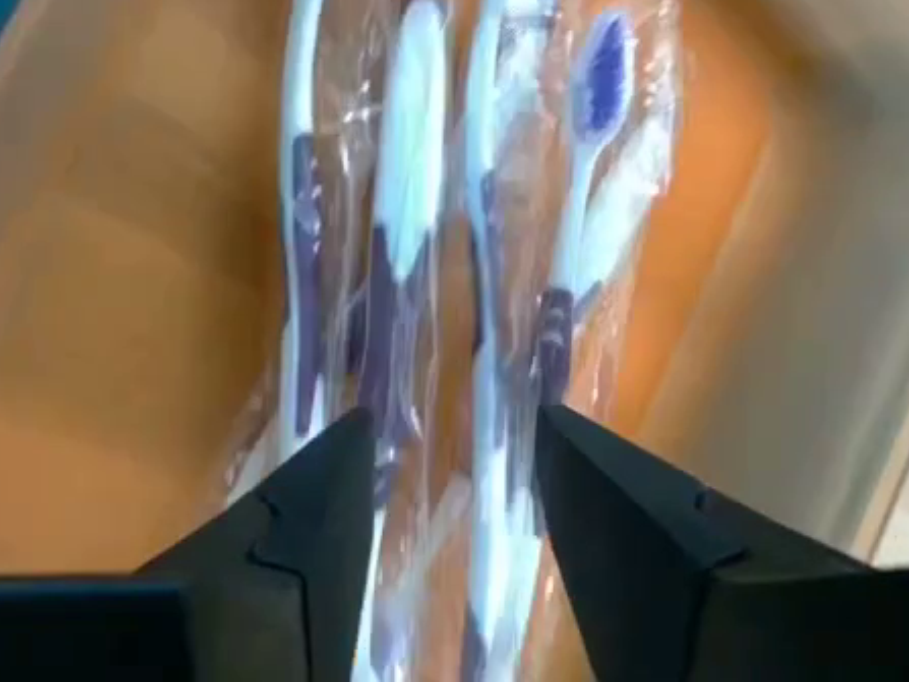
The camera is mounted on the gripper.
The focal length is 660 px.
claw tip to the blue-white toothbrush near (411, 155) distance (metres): 0.06
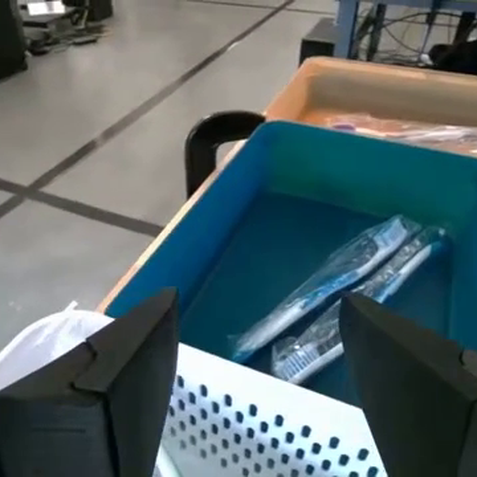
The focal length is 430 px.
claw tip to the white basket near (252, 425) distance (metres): 0.09
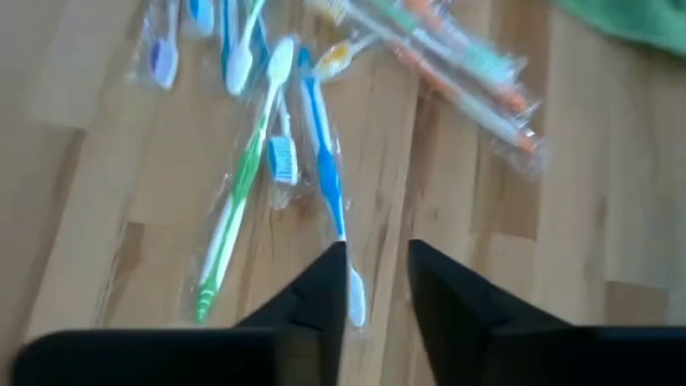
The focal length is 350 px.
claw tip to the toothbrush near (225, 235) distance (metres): 0.14
